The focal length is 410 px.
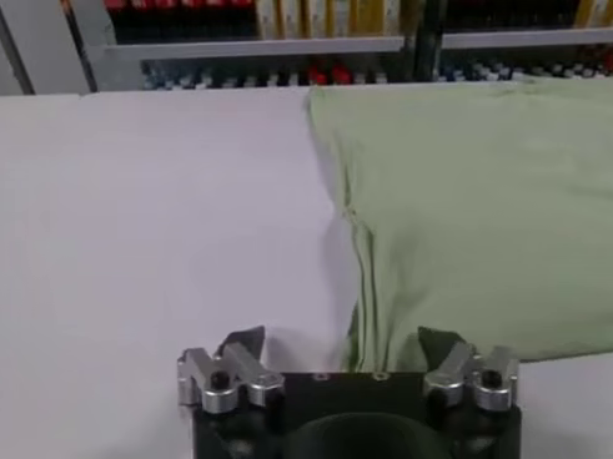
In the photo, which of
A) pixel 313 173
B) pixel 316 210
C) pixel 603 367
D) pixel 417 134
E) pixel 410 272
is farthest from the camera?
pixel 417 134

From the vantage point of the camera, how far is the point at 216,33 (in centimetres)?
123.1

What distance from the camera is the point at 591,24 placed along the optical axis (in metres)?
1.221

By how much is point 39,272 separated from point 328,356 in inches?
9.01

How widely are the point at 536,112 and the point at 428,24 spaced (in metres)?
0.737

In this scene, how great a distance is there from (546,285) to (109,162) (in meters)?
0.429

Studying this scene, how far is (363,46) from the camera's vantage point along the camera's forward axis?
122.0cm

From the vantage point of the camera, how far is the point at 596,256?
0.977 feet

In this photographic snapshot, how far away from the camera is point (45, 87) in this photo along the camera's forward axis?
1912mm

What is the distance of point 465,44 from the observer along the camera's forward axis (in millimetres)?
1219

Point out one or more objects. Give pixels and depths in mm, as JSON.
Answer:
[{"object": "shirt", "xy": [517, 201], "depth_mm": 360}]

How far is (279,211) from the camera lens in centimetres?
36.5

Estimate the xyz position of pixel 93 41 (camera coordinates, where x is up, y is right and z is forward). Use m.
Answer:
(0.537, -0.611, 1.196)

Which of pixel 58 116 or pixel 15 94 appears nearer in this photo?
pixel 58 116

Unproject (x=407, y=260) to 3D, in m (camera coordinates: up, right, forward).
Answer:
(-0.023, 0.075, 0.301)

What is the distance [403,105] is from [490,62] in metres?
1.094

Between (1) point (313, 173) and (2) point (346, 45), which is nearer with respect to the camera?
(1) point (313, 173)

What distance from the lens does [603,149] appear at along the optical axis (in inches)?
17.25
